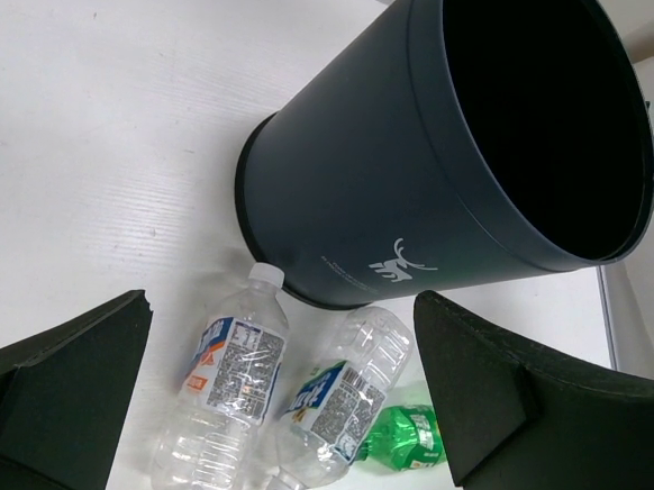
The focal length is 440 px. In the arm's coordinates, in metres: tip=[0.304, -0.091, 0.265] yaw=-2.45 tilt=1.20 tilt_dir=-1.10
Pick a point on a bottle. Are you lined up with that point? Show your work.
Bottle: pixel (208, 441)
Where the gripper would land if it went straight down: (143, 340)
Offset right in the image ~ 0.043 m
Offset up in the image ~ -0.076 m
Image right, in the arm's axes = (cos(yaw), sin(yaw)) = (cos(-2.45), sin(-2.45)) = (-0.770, -0.638)
Image up, in the arm's axes = (-sin(yaw), cos(yaw)) = (0.638, -0.770)
Move = offset right * image right + offset up * image up = 0.043 * (-0.770, -0.638) + (-0.076) * (0.638, -0.770) = (-0.082, 0.031) m
Goal = tip + move = (0.304, -0.091) + (-0.082, 0.031) = (0.222, -0.060) m
Distance to move = sqrt((-0.082)**2 + 0.031**2) = 0.088 m
Lined up (within 0.02 m)? 0.088 >= 0.02, so no
